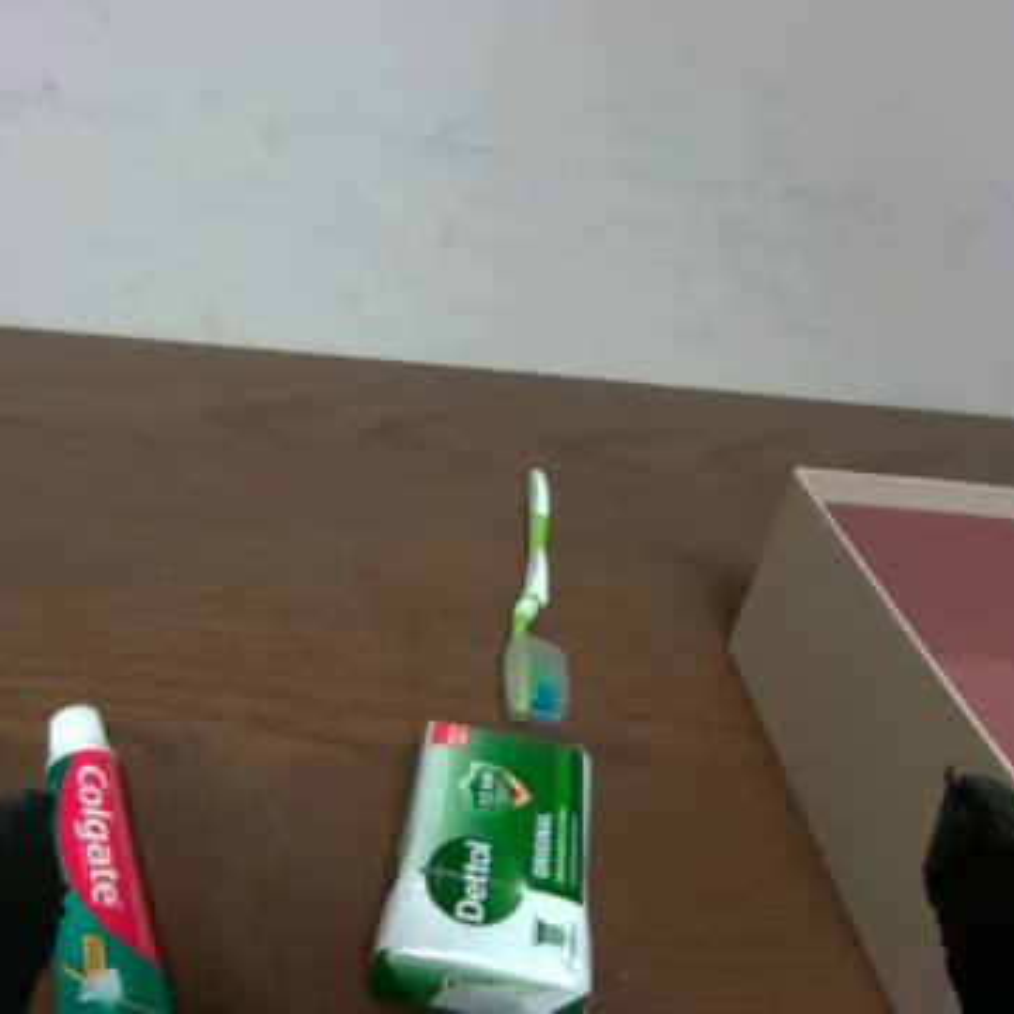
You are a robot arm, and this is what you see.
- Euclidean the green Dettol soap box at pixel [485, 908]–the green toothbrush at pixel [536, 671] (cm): 12.7
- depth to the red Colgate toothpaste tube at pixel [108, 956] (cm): 23.1
